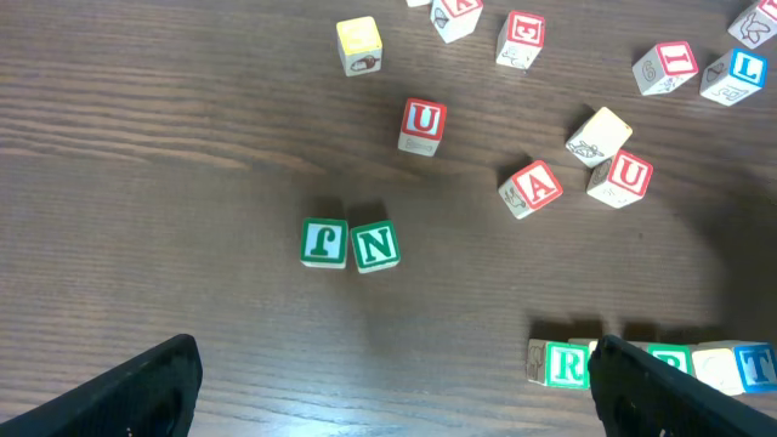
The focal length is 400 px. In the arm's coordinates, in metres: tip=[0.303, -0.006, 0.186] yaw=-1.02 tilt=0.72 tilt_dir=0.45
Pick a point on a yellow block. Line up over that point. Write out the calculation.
Yellow block: at (357, 30)
Spot straight below the gripper: (364, 336)
Offset right in the picture ≈ -0.012 m
Offset up in the picture ≈ 0.228 m
Picture right, in the arm's axes = (cos(yaw), sin(yaw)) = (cos(-1.02), sin(-1.02)) = (0.523, -0.852)
Picture up, in the arm's axes = (-sin(yaw), cos(yaw)) = (0.852, 0.523)
Move = offset right · picture right + offset up · picture up = -0.012 · (0.523, -0.852) + 0.228 · (0.852, 0.523) = (0.188, 0.129) m
Target = tip + move = (0.303, -0.006) + (0.188, 0.129) = (0.491, 0.123) m
Length of the move = √(0.188² + 0.129²) = 0.228 m
Lined up already (within 0.02 m)? 0.228 ≥ 0.02, so no
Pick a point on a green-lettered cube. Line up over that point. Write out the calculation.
Green-lettered cube: at (324, 232)
Spot straight below the gripper: (364, 336)
Offset right in the picture ≈ -0.029 m
Offset up in the picture ≈ 0.069 m
Picture right, in the arm's axes = (cos(yaw), sin(yaw)) = (cos(-1.02), sin(-1.02)) = (0.523, -0.852)
Picture up, in the arm's axes = (-sin(yaw), cos(yaw)) = (0.852, 0.523)
Move = offset right · picture right + offset up · picture up = -0.029 · (0.523, -0.852) + 0.069 · (0.852, 0.523) = (0.044, 0.061) m
Target = tip + move = (0.303, -0.006) + (0.044, 0.061) = (0.347, 0.055) m
Length of the move = √(0.044² + 0.061²) = 0.075 m
Lined up already (within 0.02 m)? 0.075 ≥ 0.02, so no
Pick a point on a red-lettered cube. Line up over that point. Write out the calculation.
Red-lettered cube: at (529, 189)
Spot straight below the gripper: (364, 336)
Offset right in the picture ≈ 0.116 m
Offset up in the picture ≈ 0.103 m
Picture right, in the arm's axes = (cos(yaw), sin(yaw)) = (cos(-1.02), sin(-1.02)) = (0.523, -0.852)
Picture up, in the arm's axes = (-sin(yaw), cos(yaw)) = (0.852, 0.523)
Move = offset right · picture right + offset up · picture up = 0.116 · (0.523, -0.852) + 0.103 · (0.852, 0.523) = (0.148, -0.045) m
Target = tip + move = (0.303, -0.006) + (0.148, -0.045) = (0.451, -0.051) m
Length of the move = √(0.148² + (-0.045)²) = 0.155 m
Lined up already (within 0.02 m)? 0.155 ≥ 0.02, so no
